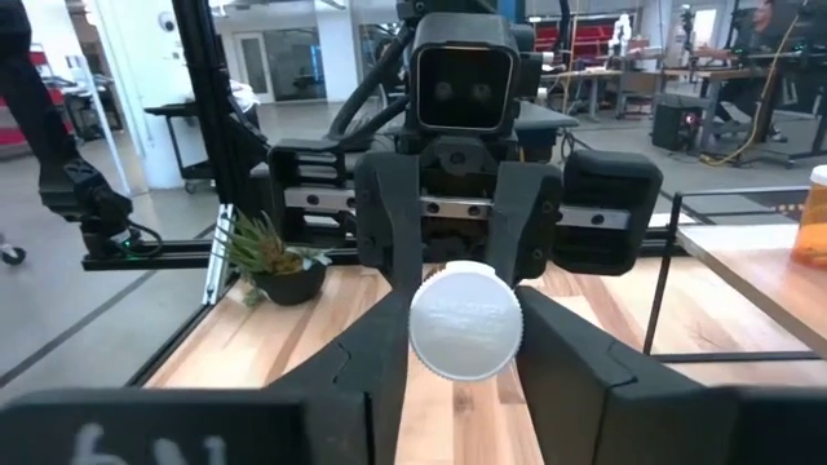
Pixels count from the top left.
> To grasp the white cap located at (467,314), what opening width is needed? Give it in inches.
Roughly 1.0 inches
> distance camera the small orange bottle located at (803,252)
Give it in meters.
Roughly 0.298 meters
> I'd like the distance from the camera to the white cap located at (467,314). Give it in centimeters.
Roughly 9.4 centimeters
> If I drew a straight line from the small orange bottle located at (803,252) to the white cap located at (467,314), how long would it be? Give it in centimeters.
Roughly 33.4 centimeters
